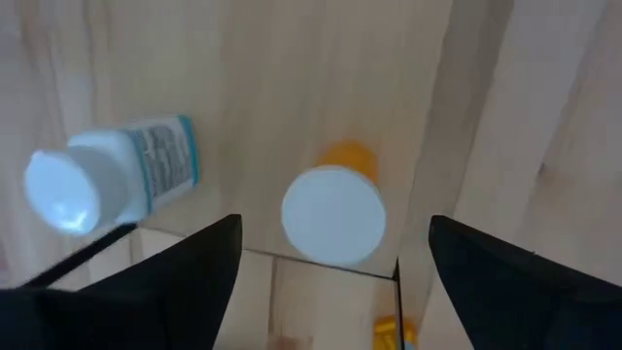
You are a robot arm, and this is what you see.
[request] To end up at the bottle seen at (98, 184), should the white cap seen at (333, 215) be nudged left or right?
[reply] Left
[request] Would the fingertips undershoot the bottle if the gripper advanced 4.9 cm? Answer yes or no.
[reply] No
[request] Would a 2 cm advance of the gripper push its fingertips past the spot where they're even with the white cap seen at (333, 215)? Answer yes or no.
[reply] No
